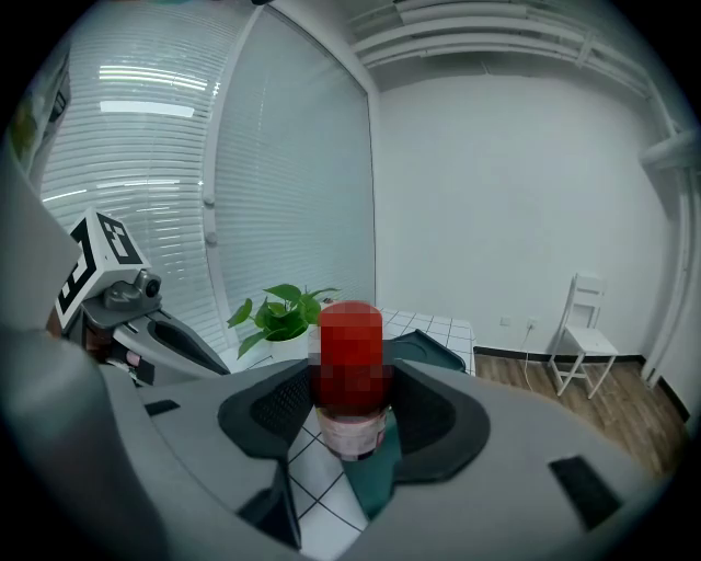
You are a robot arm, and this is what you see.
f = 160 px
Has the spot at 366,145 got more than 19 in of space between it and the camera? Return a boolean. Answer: true
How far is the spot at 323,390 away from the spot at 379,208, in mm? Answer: It's about 1370 mm.
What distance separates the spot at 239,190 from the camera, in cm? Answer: 42.9 cm or so.
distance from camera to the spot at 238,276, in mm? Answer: Somewhere near 466 mm.
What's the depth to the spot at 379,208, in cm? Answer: It's 126.8 cm away.
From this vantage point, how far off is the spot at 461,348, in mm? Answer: About 379 mm from the camera.
